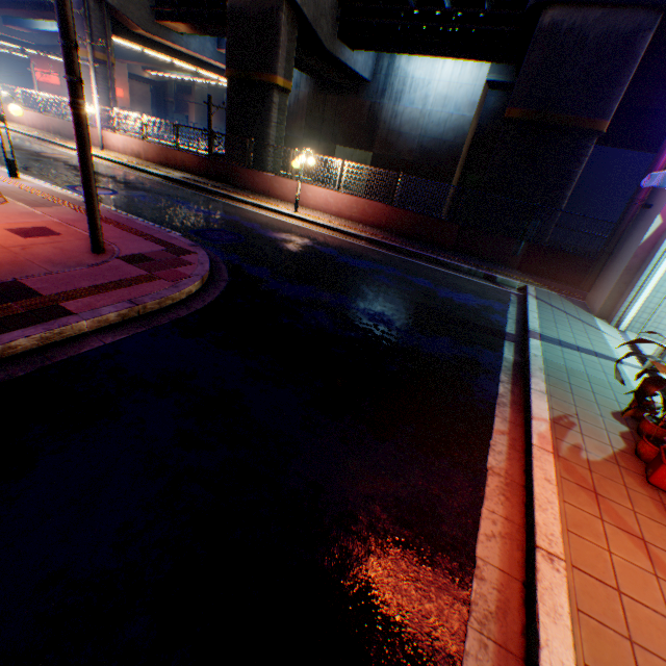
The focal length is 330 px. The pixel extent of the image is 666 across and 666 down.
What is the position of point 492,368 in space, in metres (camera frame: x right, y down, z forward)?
(2.77, 0.62, 5.77)

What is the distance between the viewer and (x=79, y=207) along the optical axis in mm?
8789

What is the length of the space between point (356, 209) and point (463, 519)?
13314 millimetres

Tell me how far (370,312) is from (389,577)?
16.2 ft

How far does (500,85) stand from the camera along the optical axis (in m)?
20.0

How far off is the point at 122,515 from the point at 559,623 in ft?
10.7

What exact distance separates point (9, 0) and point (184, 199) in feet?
110

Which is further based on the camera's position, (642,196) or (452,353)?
(642,196)

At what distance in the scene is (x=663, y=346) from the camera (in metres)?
3.87

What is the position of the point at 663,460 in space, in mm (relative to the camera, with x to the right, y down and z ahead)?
(3509, 1354, 3537)

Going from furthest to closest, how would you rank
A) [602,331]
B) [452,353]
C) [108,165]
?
[108,165]
[602,331]
[452,353]

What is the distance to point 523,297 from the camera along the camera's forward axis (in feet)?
32.7

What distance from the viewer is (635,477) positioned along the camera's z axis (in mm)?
3738

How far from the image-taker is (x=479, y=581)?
8.64 ft

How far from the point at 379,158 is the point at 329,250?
16.7m

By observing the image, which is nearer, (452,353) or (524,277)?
(452,353)

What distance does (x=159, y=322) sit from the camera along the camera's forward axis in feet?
16.6

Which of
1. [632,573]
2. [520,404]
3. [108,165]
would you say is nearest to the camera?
[632,573]

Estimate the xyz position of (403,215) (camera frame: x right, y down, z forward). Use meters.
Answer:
(2.86, -4.77, 13.55)

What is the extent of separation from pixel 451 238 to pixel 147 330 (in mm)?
11561

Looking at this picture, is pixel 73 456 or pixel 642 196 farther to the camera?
pixel 642 196

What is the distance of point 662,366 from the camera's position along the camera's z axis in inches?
153

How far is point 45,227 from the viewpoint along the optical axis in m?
7.06
